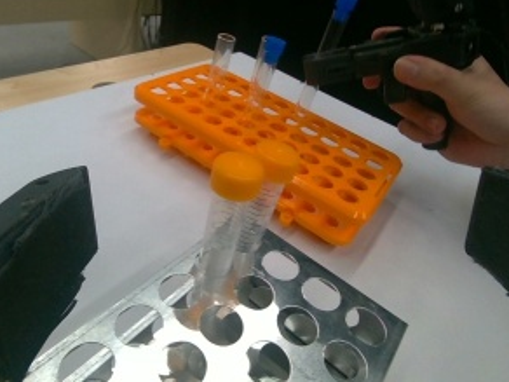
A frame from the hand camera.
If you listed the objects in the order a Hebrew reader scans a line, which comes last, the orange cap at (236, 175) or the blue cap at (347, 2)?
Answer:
the orange cap
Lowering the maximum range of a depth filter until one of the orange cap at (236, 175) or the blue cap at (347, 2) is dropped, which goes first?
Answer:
the blue cap
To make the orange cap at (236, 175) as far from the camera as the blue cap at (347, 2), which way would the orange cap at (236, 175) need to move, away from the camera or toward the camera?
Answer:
away from the camera
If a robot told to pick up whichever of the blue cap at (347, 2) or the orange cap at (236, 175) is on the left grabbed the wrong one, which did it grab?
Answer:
the blue cap
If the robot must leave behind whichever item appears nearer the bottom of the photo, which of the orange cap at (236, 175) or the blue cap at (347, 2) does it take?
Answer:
the blue cap
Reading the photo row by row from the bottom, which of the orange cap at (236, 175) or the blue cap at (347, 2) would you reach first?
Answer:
the orange cap
